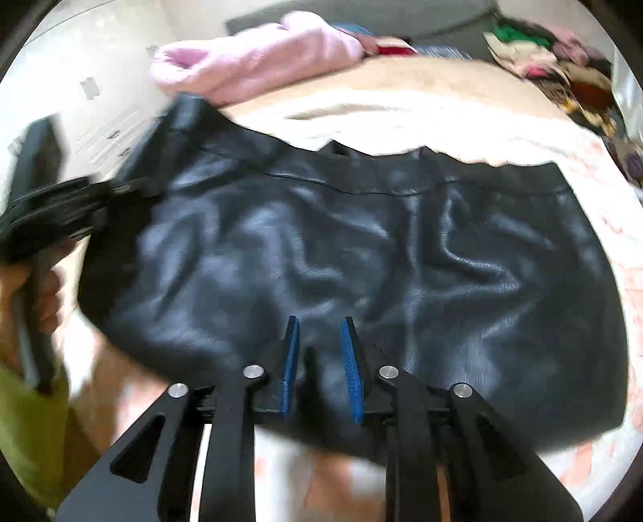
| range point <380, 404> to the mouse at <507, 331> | can't see any mouse |
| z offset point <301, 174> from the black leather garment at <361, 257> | 2.9 inches |
